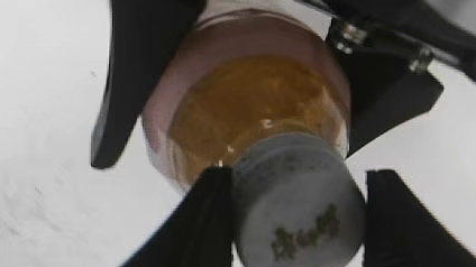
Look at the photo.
Query: How much further along its pointing direction must the tool tip go to reach the level of the bottle, in cm? Digits only.
Result: 1.9
Query: Which way must you shift to be aligned with the bottle: left or right?
Result: left
Query: What movement along the gripper's own three axes takes its tips to the cap, in cm? Digits only. Count right and down and forward as positive.
Result: 0.0, -1.0, -1.3
Query: In the eye-in-hand camera, how far vertically is the bottle from the gripper's approach line, in cm? Digits only. Use signs: + is down.
Result: -2.0
